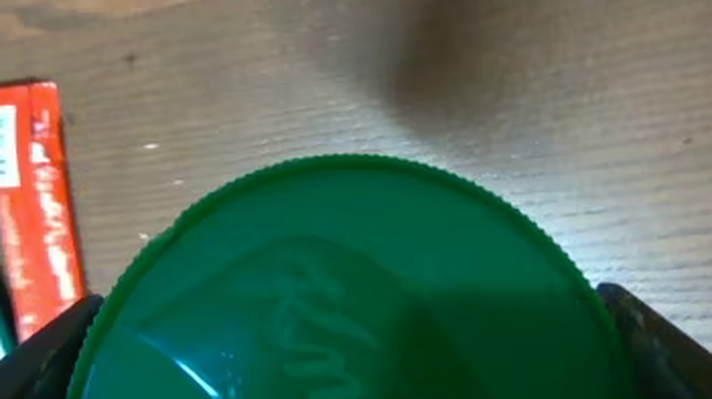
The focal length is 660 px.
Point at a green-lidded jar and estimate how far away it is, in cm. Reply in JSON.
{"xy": [356, 329], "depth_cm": 6.8}
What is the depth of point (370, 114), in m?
0.237
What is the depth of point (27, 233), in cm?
27.1
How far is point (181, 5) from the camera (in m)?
0.251
